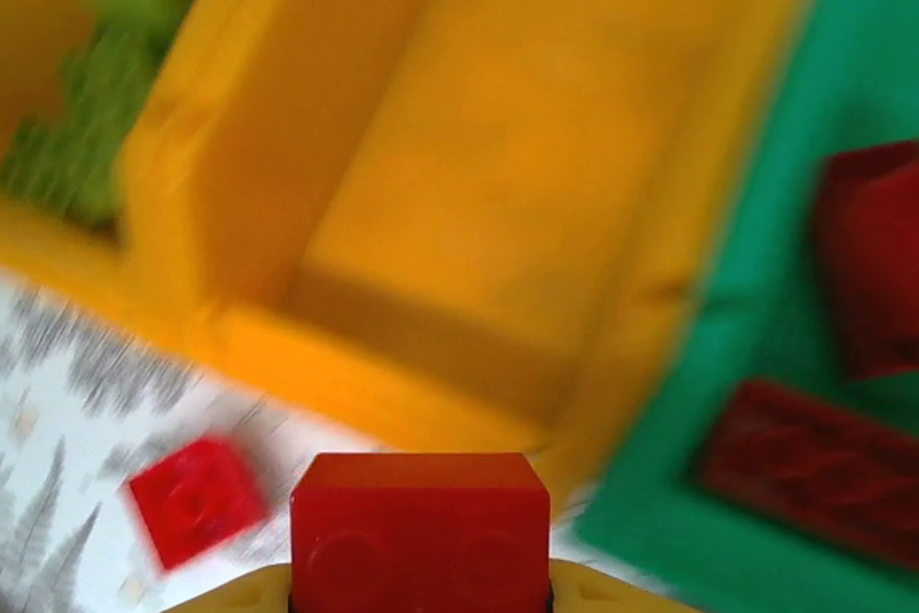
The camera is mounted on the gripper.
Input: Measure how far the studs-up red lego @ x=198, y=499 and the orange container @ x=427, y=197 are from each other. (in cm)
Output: Around 12.3 cm.
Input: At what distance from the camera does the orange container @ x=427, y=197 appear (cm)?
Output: Around 21.6 cm.
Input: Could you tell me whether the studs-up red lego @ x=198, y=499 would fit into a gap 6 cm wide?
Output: Yep.
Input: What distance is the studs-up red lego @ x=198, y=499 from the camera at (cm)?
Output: Around 18.9 cm.
